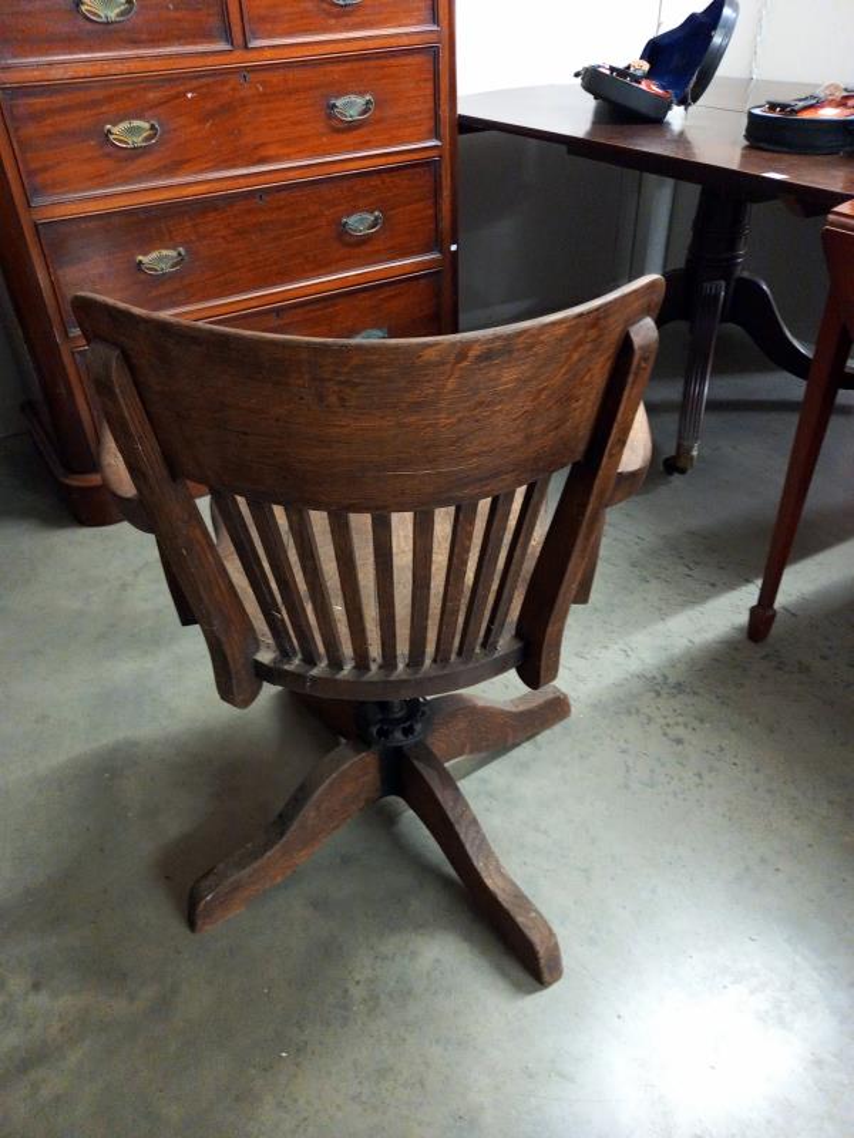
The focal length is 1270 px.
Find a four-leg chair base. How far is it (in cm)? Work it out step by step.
Position in the image: (420, 790)
Opposite edges: (192, 886), (568, 713)
Size in the image = √((568 - 192)² + (886 - 713)²) = 414 px
Actual size ≈ 53.5 cm
Depth = focal length × actual size / size in the image = 1270 × 53.5 / 414 = 164.1 cm
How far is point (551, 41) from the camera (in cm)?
299.6
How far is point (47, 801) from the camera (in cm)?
181.1
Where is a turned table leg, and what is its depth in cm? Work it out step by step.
Position in the image: (705, 306)
Opposite edges: (679, 471), (719, 192)
Size in the image = √((719 - 679)² + (471 - 192)²) = 282 px
Actual size ≈ 55.0 cm
Depth = focal length × actual size / size in the image = 1270 × 55.0 / 282 = 247.7 cm
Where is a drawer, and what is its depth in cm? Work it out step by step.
Position in the image: (244, 239)
Opposite edges: (53, 270), (434, 211)
Size in the image = √((434 - 53)² + (270 - 211)²) = 386 px
Actual size ≈ 68.8 cm
Depth = focal length × actual size / size in the image = 1270 × 68.8 / 386 = 226.4 cm
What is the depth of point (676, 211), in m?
3.385
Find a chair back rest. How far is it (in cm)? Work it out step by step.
Position in the image: (377, 482)
Opposite edges: (134, 478), (608, 487)
Size in the image = √((608 - 134)² + (487 - 478)²) = 474 px
Actual size ≈ 45.0 cm
Depth = focal length × actual size / size in the image = 1270 × 45.0 / 474 = 120.6 cm
